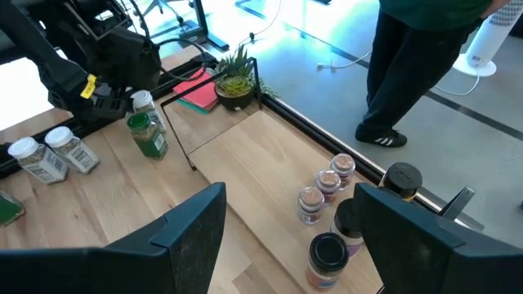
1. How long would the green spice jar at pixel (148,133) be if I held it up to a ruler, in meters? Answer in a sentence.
The physical length of the green spice jar at pixel (148,133) comes to roughly 0.110 metres.
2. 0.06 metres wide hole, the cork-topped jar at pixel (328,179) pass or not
yes
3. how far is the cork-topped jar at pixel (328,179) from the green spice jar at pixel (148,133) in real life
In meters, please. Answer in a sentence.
Measured point to point, the green spice jar at pixel (148,133) and the cork-topped jar at pixel (328,179) are 0.365 metres apart.
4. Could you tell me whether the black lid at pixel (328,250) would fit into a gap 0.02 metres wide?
no
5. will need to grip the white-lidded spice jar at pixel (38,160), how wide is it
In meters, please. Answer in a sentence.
The white-lidded spice jar at pixel (38,160) measures 0.058 metres across.
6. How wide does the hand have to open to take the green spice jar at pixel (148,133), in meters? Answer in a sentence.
The real-world width of the green spice jar at pixel (148,133) is close to 0.056 metres.
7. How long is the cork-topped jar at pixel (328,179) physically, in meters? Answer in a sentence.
The real-world length of the cork-topped jar at pixel (328,179) comes to approximately 0.048 metres.
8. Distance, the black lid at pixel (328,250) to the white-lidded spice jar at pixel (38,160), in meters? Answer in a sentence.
The Euclidean distance from the black lid at pixel (328,250) to the white-lidded spice jar at pixel (38,160) measures 0.571 metres.
